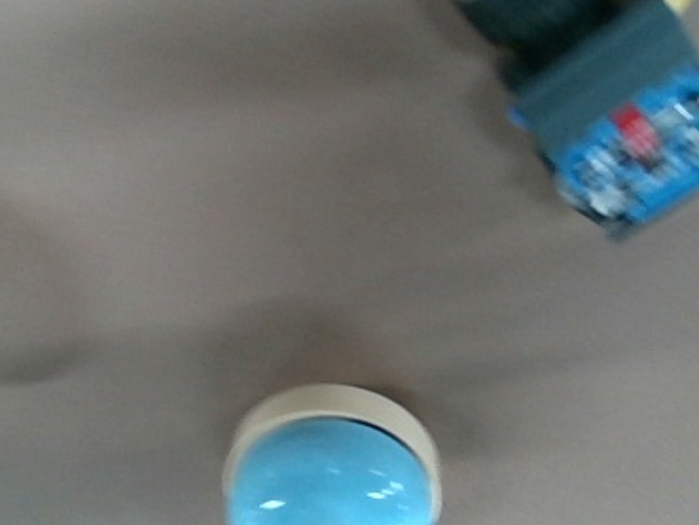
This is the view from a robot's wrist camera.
> How much distance separates the camera from the spot at 491,101?
[1] 2 inches [2] 7 inches [3] 4 inches [4] 13 inches
[2]
> Distance of the spot at 148,254 from the lens?
[1] 12 inches [2] 8 inches [3] 18 inches
[2]
> Need depth of the spot at 21,491 from the camera.
[1] 9 inches [2] 17 inches
[1]
> The spot at 565,453 or the spot at 607,203: which one is farther away from the camera?
[1] the spot at 607,203 [2] the spot at 565,453
[2]
> What's the depth of the spot at 256,412 in this frame?
[1] 9 inches [2] 4 inches [3] 17 inches [4] 33 inches
[1]
